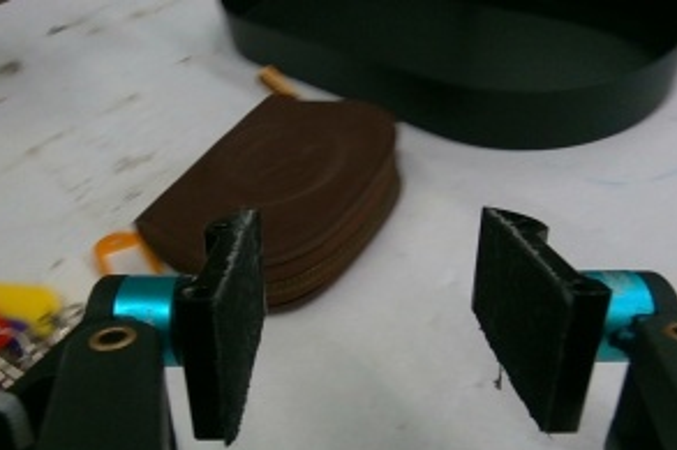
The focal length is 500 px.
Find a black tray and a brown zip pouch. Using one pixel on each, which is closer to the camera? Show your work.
Black tray: at (509, 75), depth ≈ 26.9 cm
Brown zip pouch: at (301, 162), depth ≈ 20.3 cm
Compare the depths: 20.3 < 26.9
Closer: brown zip pouch
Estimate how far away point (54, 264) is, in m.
0.227
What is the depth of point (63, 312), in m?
0.199
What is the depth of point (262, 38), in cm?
29.7
